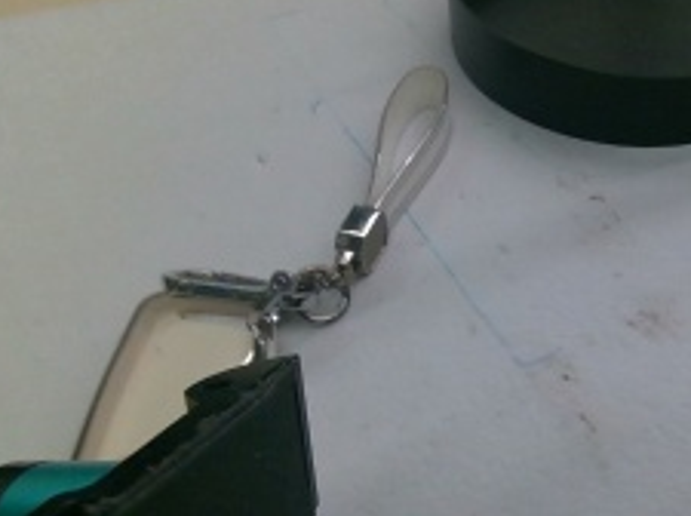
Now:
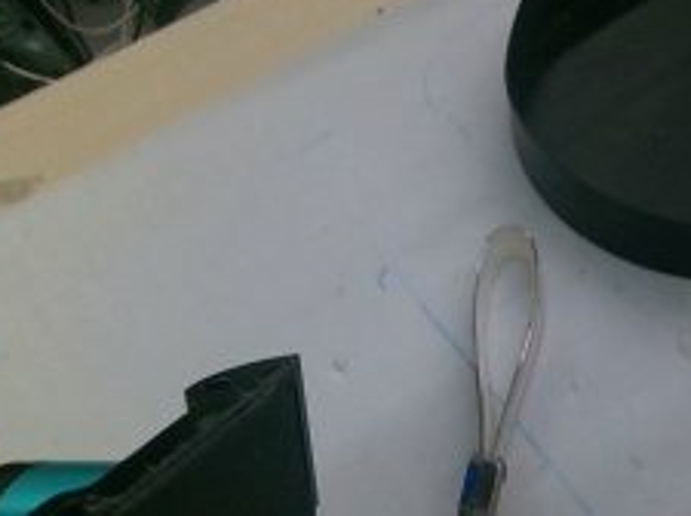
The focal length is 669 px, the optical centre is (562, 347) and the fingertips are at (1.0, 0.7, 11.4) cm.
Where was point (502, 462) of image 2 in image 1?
[383, 216]
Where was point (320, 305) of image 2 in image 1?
[256, 118]
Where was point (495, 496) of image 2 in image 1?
[372, 241]
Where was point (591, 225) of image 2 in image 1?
[498, 81]
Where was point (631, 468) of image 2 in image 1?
[497, 252]
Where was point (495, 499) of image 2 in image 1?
[372, 248]
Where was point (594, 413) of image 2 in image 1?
[474, 214]
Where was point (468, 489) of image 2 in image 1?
[346, 222]
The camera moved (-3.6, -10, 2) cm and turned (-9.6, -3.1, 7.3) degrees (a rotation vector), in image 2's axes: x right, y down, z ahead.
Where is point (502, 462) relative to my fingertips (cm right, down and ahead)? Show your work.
Same point in image 1: (383, 216)
Lens distortion: small
With the camera's turn undone = (383, 216) rotated by (9.6, 3.1, -7.3) degrees = (391, 120)
Parallax in y = 120 - 462 = -342 px
Pixels from centre = 120 - 347 = -227 px
Depth = (focal length * move down - pixels from centre * move ahead) / parallax = (669 * (-10) - (-227) * 2) / (-342) = (-6690 - (-454)) / (-342) = -6236 / (-342) = 18.2 cm
Right of the camera = (x - centre x) * depth / focal length = (502 - 562) * 18.2 / 669 = -1.6 cm
Down from the camera = (y - centre y) * depth / focal length = (462 - 347) * 18.2 / 669 = 3.1 cm
Offset = (right, down, depth) - fingertips = (-1.6, 3.1, 18.2) - (1.0, 0.7, 11.4) = (-2.6, 2.4, 6.8) cm
Between the fingers? no
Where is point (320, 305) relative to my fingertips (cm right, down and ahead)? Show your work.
Same point in image 1: (256, 118)
Lens distortion: small
With the camera's turn undone = (256, 118) rotated by (9.6, 3.1, -7.3) degrees = (244, 34)
Parallax in y = 34 - 305 = -271 px
Pixels from centre = 34 - 347 = -313 px
Depth = (focal length * move down - pixels from centre * move ahead) / parallax = (669 * (-10) - (-313) * 2) / (-271) = (-6690 - (-626)) / (-271) = -6064 / (-271) = 22.4 cm
Right of the camera = (x - centre x) * depth / focal length = (320 - 562) * 22.4 / 669 = -8.1 cm
Down from the camera = (y - centre y) * depth / focal length = (305 - 347) * 22.4 / 669 = -1.4 cm
Offset = (right, down, depth) - fingertips = (-8.1, -1.4, 22.4) - (1.0, 0.7, 11.4) = (-9.1, -2.1, 11.0) cm
Between the fingers? no
